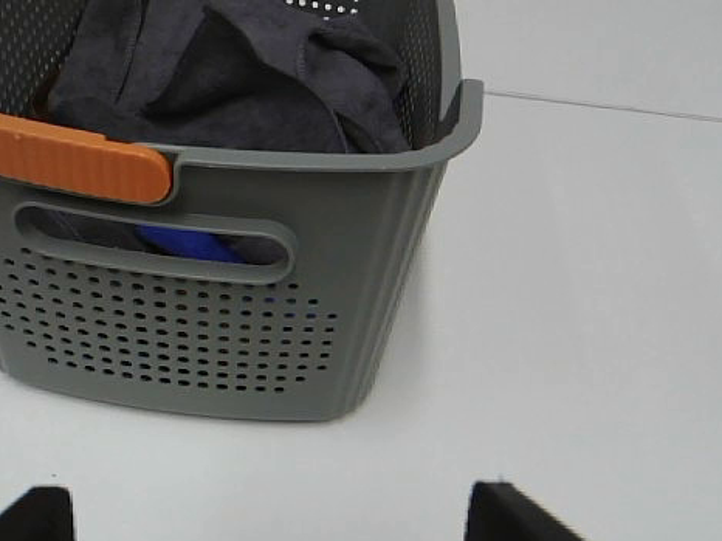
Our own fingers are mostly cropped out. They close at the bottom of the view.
The lateral shift required before the jaws line up with the towel at <226, 70> is 2 centimetres to the left.
Along the tool axis, the towel at <226, 70> sits beyond the tool tip by 40 centimetres.
To point right at the towel at <226, 70>, the image-frame shift for the gripper is up.
